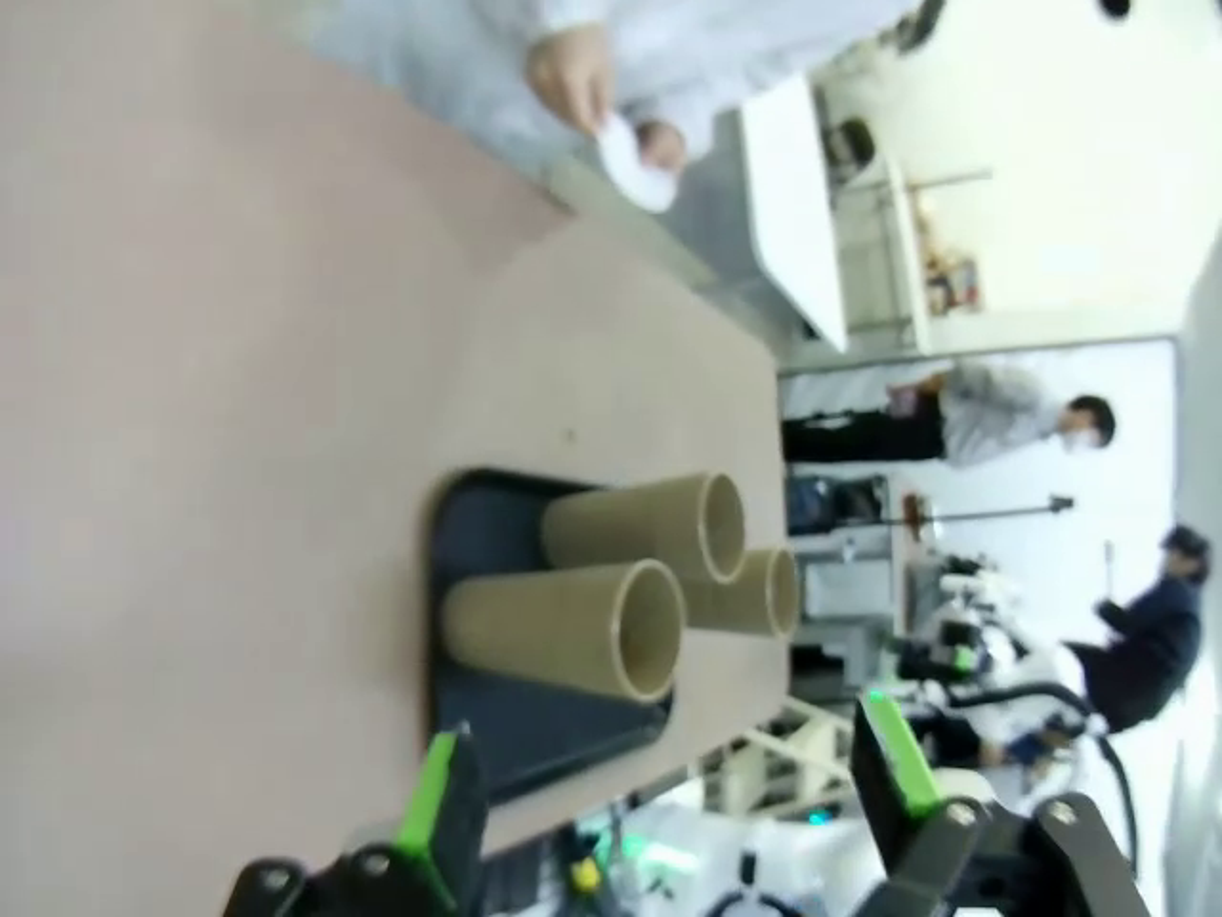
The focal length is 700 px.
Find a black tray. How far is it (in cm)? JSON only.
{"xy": [541, 734], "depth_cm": 56.7}
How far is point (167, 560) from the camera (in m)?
0.323
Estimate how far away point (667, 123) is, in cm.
71.8
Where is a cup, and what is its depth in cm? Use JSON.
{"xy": [592, 629], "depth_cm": 40.7}
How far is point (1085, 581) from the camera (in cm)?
250.1
